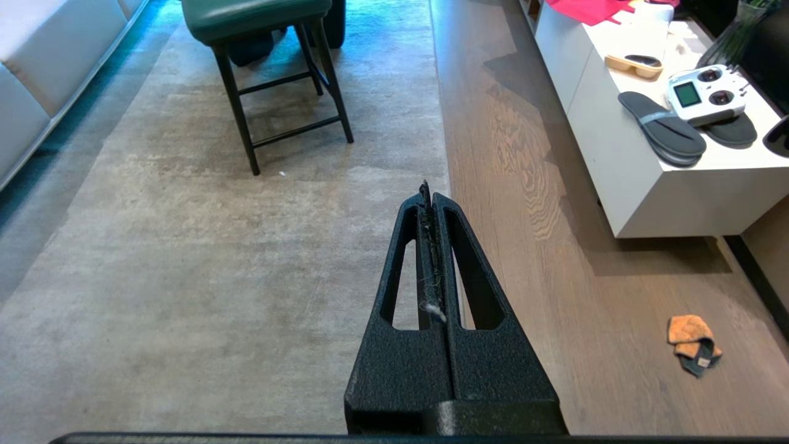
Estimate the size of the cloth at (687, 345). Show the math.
Actual size ≈ 11.9 cm
Opposite edges: (674, 353), (712, 333)
Apparent size = √((712 - 674)² + (353 - 333)²) = 43 px
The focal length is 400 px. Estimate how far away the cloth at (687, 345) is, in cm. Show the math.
Distance = focal length × actual size / apparent size = 400 × 11.9 / 43 = 110.7 cm
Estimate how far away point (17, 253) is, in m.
1.402
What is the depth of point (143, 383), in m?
1.130
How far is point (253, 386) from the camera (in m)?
1.117
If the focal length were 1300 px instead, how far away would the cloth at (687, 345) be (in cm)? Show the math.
Distance = focal length × actual size / apparent size = 1300 × 11.9 / 43 = 359.8 cm
